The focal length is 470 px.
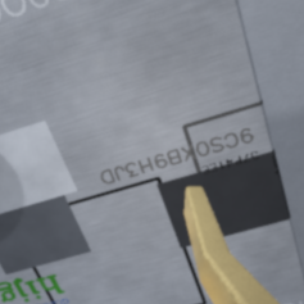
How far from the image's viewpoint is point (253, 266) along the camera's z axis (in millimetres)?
358

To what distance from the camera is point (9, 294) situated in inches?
14.04

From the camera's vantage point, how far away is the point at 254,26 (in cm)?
88.9

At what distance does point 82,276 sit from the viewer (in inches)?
13.87

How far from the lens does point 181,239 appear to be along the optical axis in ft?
1.117

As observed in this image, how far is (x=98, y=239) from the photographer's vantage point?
335 mm
